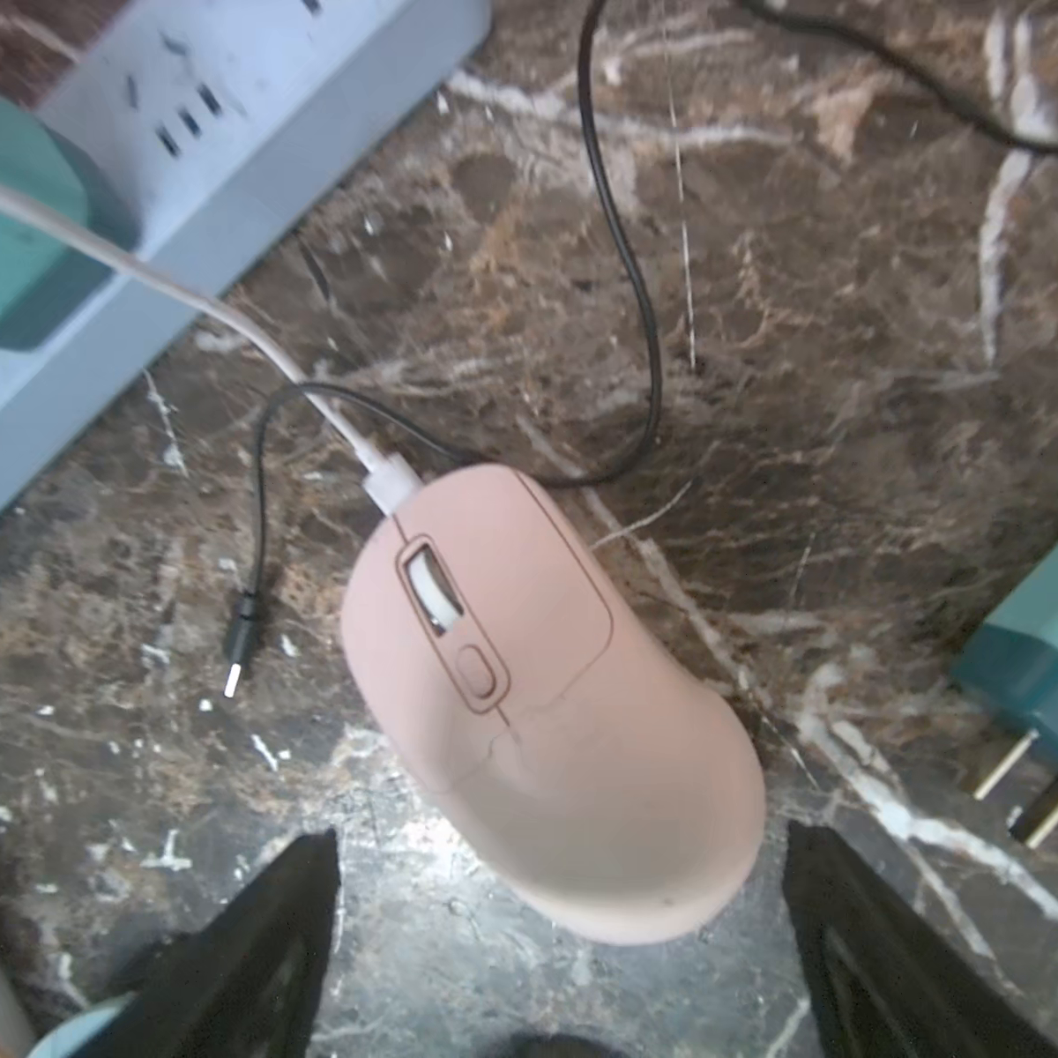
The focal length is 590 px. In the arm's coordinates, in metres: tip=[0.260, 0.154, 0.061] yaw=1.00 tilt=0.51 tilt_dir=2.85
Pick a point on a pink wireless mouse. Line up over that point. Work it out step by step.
Pink wireless mouse: pixel (543, 704)
Going straight down, the gripper lands at: (578, 821)
Offset right in the image: about -0.007 m
Offset up in the image: about 0.020 m
Image right, in the arm's axes = (cos(yaw), sin(yaw)) = (cos(1.00), sin(1.00)) = (0.540, 0.841)
Image up, in the arm's axes = (-sin(yaw), cos(yaw)) = (-0.841, 0.540)
Move = offset right * image right + offset up * image up = -0.007 * (0.540, 0.841) + 0.020 * (-0.841, 0.540) = (-0.021, 0.005) m
New position = tip + move = (0.260, 0.154) + (-0.021, 0.005) = (0.239, 0.159) m
Length of the move = sqrt((-0.021)^2 + 0.005^2) = 0.022 m
Lined up already (within 0.02 m)? 0.022 >= 0.02, so no
